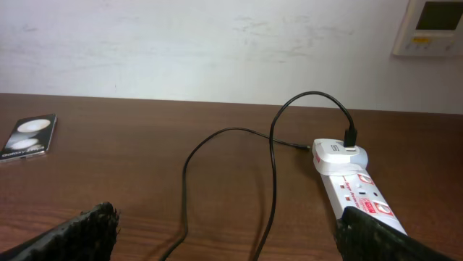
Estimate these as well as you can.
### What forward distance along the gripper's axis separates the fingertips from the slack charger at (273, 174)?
Roughly 245 mm.

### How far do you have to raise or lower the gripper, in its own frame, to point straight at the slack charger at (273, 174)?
Down: 152 mm.

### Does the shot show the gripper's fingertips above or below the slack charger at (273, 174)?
Below.

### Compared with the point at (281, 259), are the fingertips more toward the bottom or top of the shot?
Top.

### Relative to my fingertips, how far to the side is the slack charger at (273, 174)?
Right: 70 mm.

